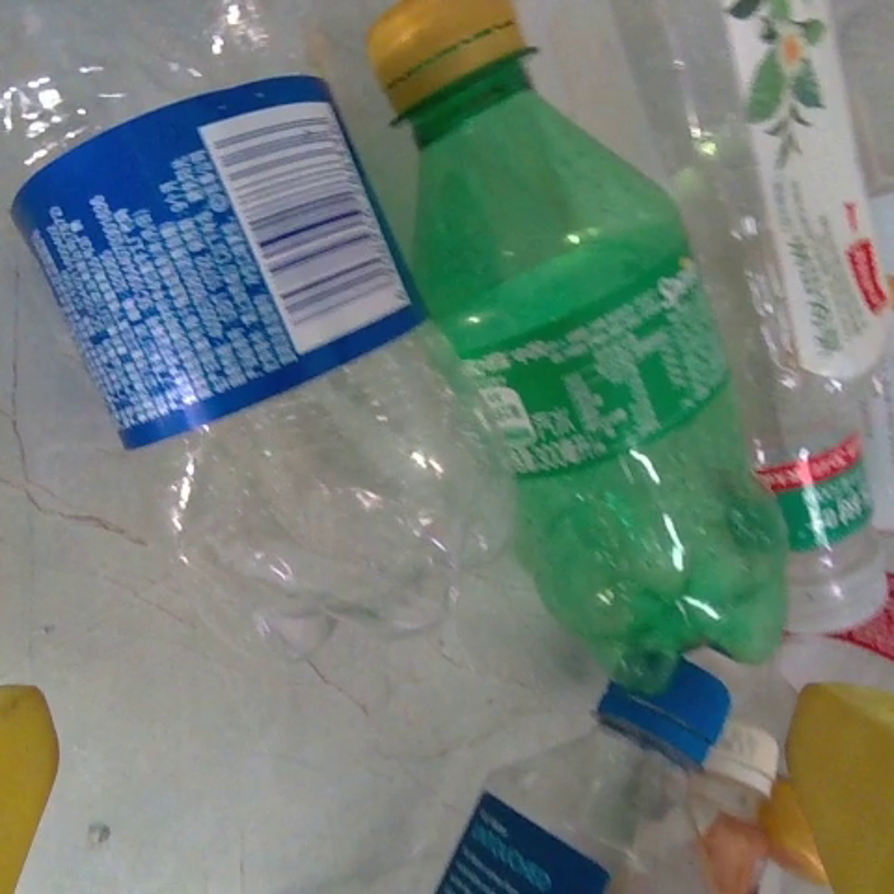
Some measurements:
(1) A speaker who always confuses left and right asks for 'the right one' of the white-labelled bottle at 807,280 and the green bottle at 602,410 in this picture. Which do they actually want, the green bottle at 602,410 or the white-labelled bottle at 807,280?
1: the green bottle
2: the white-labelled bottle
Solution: 1
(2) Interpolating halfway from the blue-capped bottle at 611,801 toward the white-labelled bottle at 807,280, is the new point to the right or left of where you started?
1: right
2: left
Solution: 1
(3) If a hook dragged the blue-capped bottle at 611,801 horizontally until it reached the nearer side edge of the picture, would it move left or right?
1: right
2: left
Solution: 1
